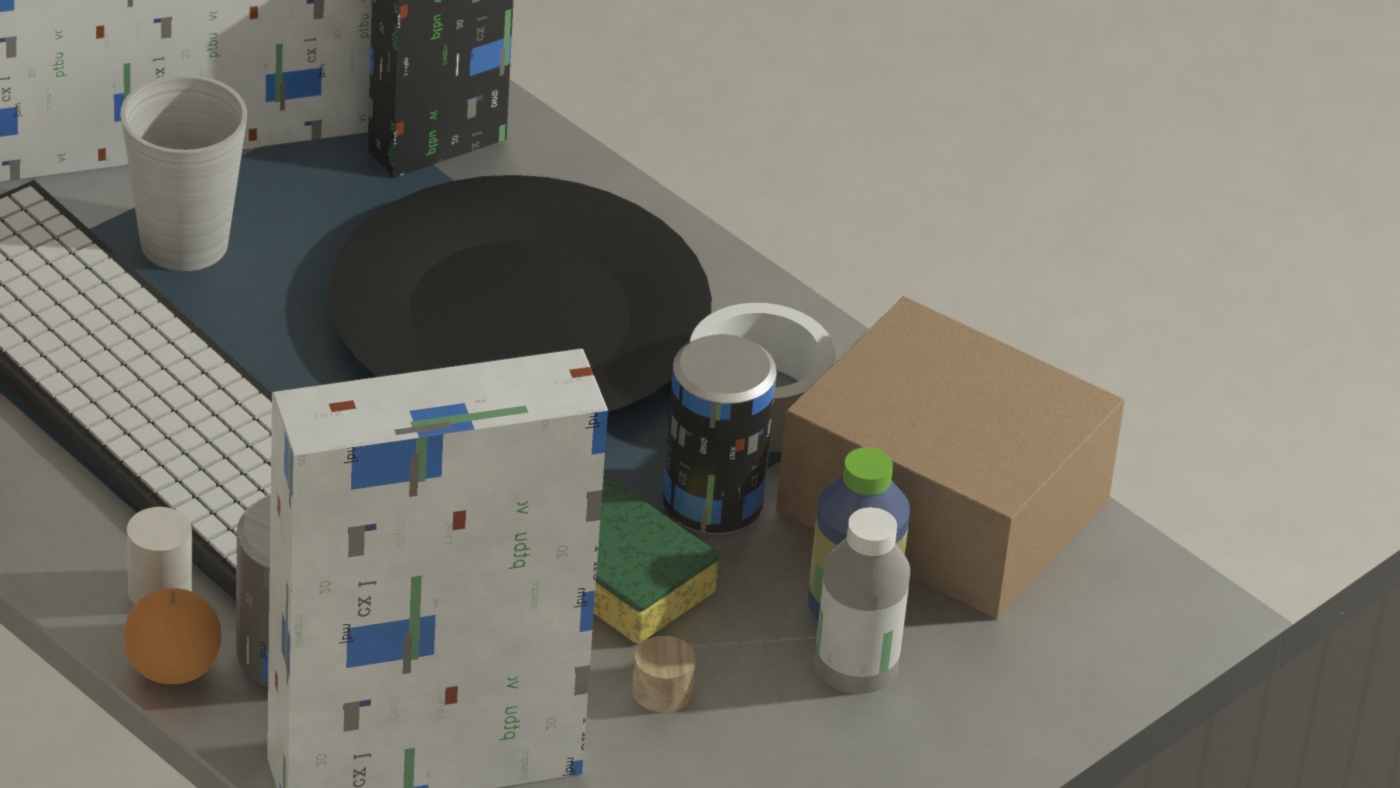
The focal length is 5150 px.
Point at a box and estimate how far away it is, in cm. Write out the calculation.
Location: (434, 575)
Endpoints: (270, 566), (596, 570)
Span in the image = sqrt((596 - 270)**2 + (570 - 566)**2) = 326 px
Physical span ~ 19.4 cm
Depth = focal length * physical span / span in the image = 5150 * 19.4 / 326 = 306.5 cm
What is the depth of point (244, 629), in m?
3.192
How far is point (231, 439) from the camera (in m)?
3.357
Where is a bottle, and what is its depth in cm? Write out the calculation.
Location: (863, 606)
Endpoints: (822, 596), (905, 605)
Span in the image = sqrt((905 - 822)**2 + (605 - 596)**2) = 83 px
Physical span ~ 5.2 cm
Depth = focal length * physical span / span in the image = 5150 * 5.2 / 83 = 322.7 cm
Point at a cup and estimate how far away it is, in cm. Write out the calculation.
Location: (184, 167)
Endpoints: (184, 75), (184, 270)
Span in the image = 270 - 75 = 195 px
Physical span ~ 13.2 cm
Depth = focal length * physical span / span in the image = 5150 * 13.2 / 195 = 348.6 cm
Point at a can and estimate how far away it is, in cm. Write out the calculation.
Location: (719, 433)
Endpoints: (709, 533), (727, 334)
Span in the image = sqrt((727 - 709)**2 + (533 - 334)**2) = 200 px
Physical span ~ 13.3 cm
Depth = focal length * physical span / span in the image = 5150 * 13.3 / 200 = 342.5 cm
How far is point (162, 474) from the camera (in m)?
3.327
